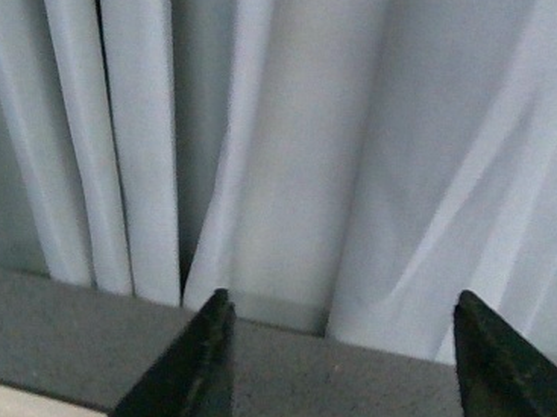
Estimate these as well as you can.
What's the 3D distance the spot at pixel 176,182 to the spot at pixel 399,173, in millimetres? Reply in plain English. Straight-line distance, the spot at pixel 176,182 to the spot at pixel 399,173: 138 millimetres.
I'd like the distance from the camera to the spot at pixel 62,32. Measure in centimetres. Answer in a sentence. The range from the camera to the spot at pixel 62,32 is 30.0 centimetres.
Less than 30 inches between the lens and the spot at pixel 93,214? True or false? True
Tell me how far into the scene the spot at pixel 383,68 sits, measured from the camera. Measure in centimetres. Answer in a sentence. The spot at pixel 383,68 sits 28.8 centimetres from the camera.
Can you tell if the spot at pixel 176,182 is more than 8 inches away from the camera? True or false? True
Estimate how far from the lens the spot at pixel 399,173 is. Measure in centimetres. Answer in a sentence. The estimated depth of the spot at pixel 399,173 from the camera is 30.7 centimetres.
